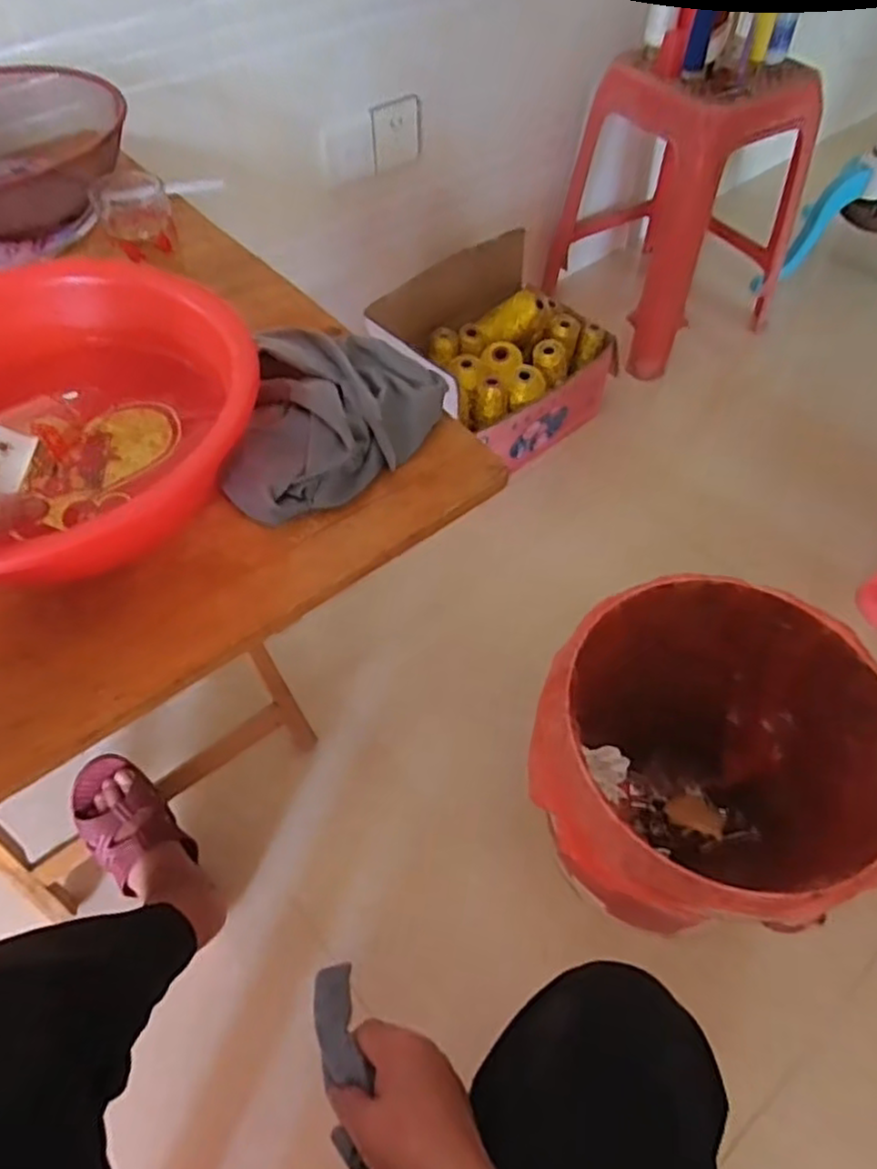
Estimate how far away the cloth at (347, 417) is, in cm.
49.8
